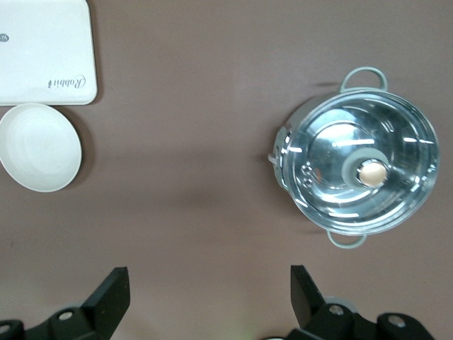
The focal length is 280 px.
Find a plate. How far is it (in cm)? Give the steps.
Location: (39, 143)
Edge pixels: (40, 104), (40, 191)
Span in pixels = 191 - 104 = 87 px
True span ≈ 19.8 cm
Distance = focal length · true span / span in pixels = 280 · 19.8 / 87 = 63.7 cm
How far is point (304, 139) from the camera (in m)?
0.474
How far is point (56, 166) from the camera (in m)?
0.630
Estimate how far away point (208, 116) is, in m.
0.578
